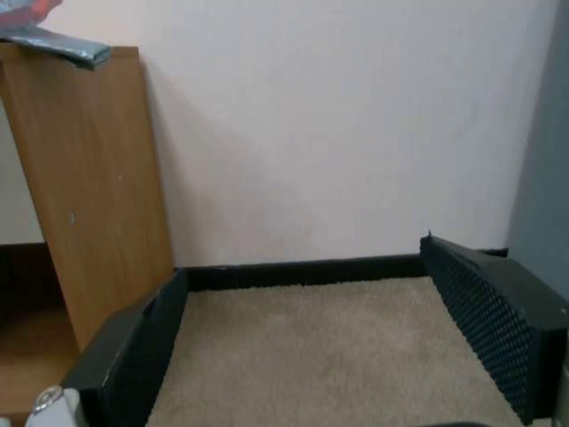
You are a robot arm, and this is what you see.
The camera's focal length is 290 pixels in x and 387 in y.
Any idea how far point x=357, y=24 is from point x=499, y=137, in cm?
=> Around 35.9 cm
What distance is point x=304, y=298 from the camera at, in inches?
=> Around 27.7 in
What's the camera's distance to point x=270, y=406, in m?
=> Around 0.523 m
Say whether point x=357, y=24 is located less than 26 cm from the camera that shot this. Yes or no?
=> No
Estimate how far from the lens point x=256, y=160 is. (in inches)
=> Around 25.4 in
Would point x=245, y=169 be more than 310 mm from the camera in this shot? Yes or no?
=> Yes
